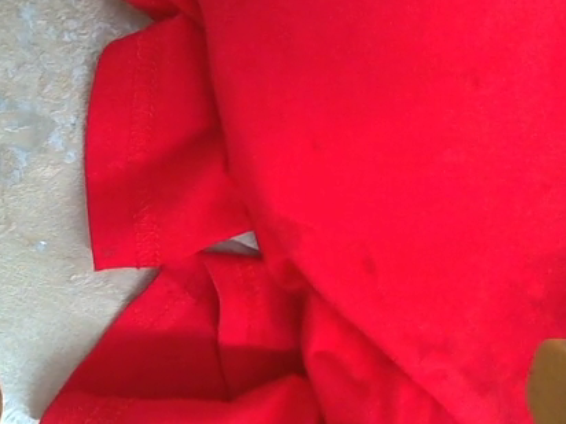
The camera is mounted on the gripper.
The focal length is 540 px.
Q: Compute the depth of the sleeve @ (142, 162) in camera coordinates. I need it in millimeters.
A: Depth: 170mm.
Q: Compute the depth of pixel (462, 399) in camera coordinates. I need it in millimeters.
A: Depth: 201mm.
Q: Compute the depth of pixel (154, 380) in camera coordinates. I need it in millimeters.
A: Depth: 185mm.
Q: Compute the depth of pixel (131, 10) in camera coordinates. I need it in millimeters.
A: Depth: 167mm.
